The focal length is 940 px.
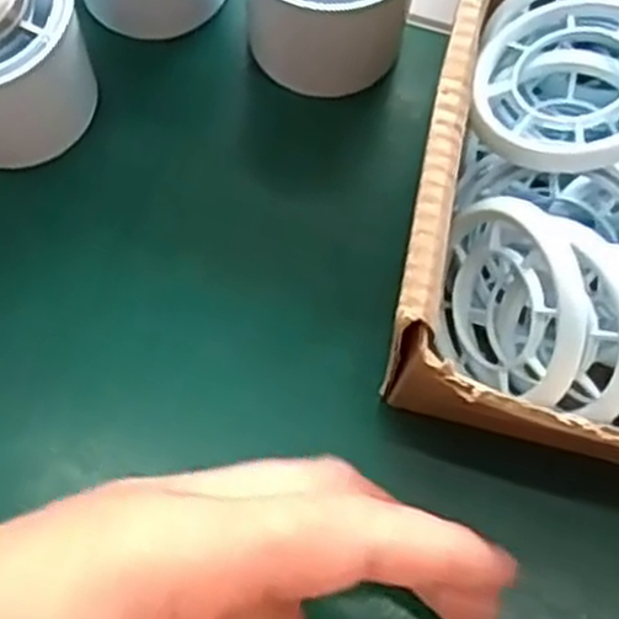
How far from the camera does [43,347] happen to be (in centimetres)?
27.7

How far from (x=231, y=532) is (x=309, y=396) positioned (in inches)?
3.60

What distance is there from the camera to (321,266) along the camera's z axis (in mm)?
279

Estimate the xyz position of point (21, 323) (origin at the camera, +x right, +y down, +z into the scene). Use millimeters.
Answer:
(-86, 4, 278)

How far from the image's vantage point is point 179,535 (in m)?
0.179

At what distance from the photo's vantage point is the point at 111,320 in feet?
0.915

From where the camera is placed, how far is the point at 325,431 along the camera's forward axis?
271mm

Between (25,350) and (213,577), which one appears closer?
(213,577)

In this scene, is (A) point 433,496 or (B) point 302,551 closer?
(B) point 302,551

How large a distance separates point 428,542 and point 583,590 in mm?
83

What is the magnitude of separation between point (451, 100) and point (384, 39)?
0.225ft

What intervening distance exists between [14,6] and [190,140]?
7.0 centimetres

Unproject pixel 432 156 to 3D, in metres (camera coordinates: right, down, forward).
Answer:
(0.028, -0.035, 0.216)

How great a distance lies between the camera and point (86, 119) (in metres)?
0.296

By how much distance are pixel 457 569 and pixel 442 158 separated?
9.1cm

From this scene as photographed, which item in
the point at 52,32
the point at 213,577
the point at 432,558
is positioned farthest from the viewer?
the point at 52,32

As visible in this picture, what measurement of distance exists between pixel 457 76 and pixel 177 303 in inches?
4.21

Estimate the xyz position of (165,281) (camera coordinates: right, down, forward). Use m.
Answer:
(-0.043, -0.008, 0.280)

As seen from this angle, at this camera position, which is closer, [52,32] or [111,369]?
[52,32]

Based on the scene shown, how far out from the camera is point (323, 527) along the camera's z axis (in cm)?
19.3

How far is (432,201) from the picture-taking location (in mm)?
214

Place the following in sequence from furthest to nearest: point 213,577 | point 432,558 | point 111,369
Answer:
1. point 111,369
2. point 432,558
3. point 213,577

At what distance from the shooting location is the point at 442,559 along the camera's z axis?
0.205 metres
